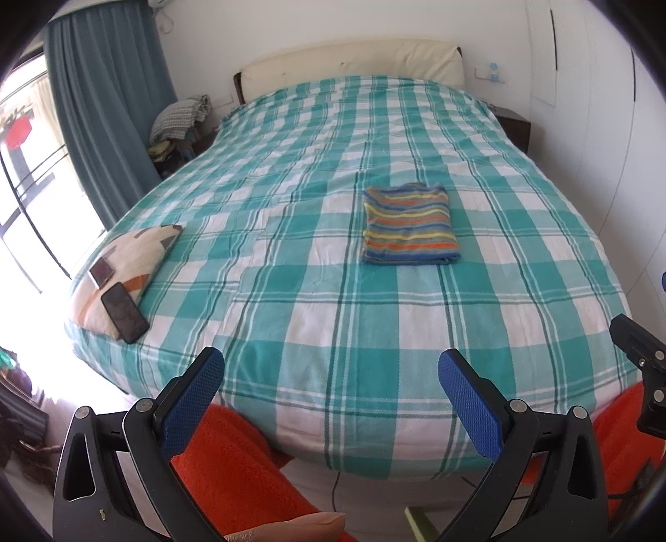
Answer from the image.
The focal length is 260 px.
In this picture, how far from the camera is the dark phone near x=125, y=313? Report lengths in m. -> Estimated at 0.456 metres.
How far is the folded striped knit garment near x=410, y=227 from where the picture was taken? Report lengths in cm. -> It's 49.1 centimetres away.
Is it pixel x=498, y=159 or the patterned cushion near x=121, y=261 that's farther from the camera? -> Pixel x=498, y=159 is deeper.
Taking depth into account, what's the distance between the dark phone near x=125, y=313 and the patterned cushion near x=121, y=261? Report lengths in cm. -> Approximately 21.7 centimetres.
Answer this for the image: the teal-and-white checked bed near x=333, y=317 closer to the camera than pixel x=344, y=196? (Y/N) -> Y
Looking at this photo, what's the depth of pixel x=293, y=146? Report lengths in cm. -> Roughly 104.8 centimetres.
